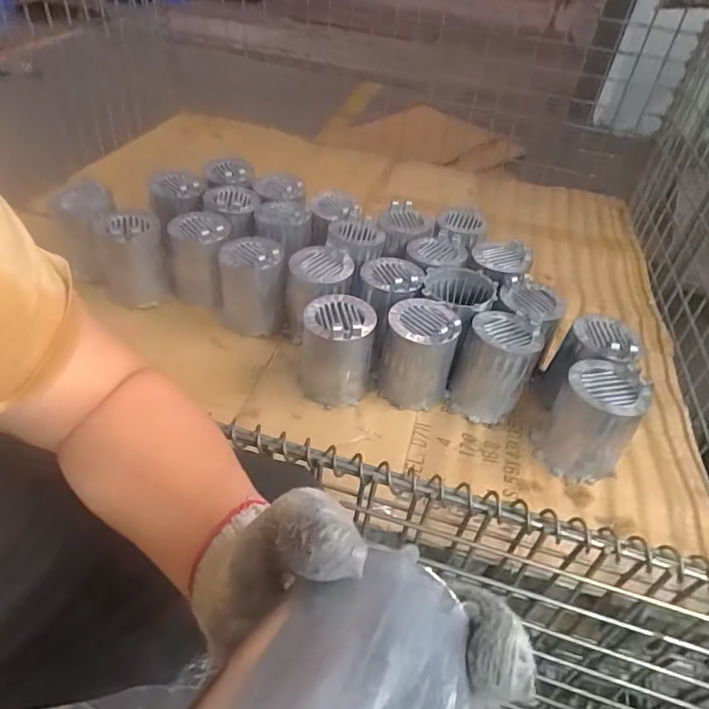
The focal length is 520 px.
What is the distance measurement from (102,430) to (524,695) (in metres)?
0.315

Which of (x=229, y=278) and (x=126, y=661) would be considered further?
(x=229, y=278)

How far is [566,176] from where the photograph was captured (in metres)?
1.298

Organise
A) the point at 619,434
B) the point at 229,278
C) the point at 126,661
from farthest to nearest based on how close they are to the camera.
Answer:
the point at 229,278 > the point at 619,434 > the point at 126,661

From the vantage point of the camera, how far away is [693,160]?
879 millimetres

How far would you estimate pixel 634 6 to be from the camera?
3.006 feet

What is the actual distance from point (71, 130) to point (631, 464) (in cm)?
112.4

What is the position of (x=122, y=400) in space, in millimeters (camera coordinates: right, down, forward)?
(-173, 34, 385)

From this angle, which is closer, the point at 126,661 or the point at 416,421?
the point at 126,661

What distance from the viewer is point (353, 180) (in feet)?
4.302

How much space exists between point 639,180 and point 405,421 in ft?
2.595

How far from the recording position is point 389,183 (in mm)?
1271

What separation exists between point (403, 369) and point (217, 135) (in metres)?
0.906

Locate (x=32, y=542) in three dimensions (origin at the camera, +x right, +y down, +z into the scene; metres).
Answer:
(-0.247, 0.144, 0.399)

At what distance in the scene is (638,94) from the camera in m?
1.084

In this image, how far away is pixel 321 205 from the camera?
82.4cm

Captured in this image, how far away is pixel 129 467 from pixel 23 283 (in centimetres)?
14.3

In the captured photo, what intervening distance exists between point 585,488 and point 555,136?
1008 mm

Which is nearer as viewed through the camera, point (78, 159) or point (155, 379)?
point (155, 379)

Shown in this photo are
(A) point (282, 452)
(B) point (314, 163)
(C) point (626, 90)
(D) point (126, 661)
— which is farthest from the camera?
(B) point (314, 163)

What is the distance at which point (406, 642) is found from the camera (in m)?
0.176

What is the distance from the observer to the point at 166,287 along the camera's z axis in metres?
0.762

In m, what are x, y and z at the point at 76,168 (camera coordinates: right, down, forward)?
(-0.553, -0.370, 1.026)
